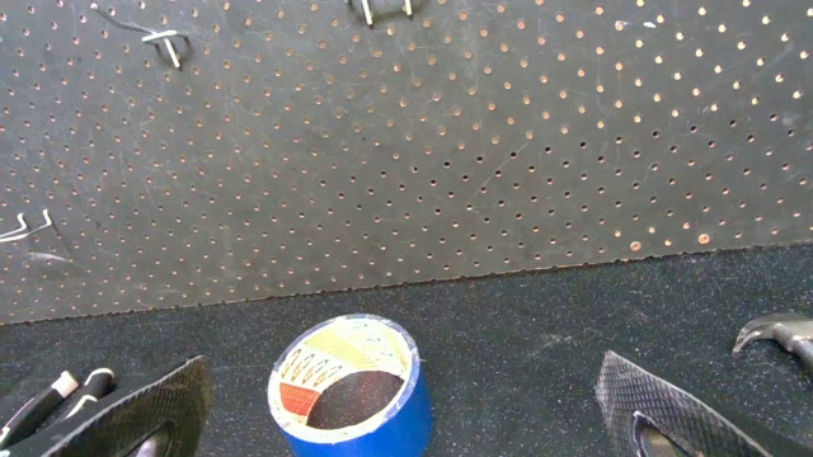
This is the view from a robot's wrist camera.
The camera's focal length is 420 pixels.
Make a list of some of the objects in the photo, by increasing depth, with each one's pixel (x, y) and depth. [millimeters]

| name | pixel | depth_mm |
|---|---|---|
| metal hammer | [794, 333] | 240 |
| metal pegboard hook | [153, 36] | 309 |
| black marker | [42, 405] | 329 |
| black marker | [99, 382] | 340 |

